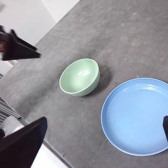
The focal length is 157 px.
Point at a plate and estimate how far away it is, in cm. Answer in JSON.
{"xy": [143, 115], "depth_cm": 39.2}
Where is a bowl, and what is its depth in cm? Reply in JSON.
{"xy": [79, 77], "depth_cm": 55.5}
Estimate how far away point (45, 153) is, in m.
0.43
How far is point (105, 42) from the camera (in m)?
0.62
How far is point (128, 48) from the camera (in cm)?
55.2
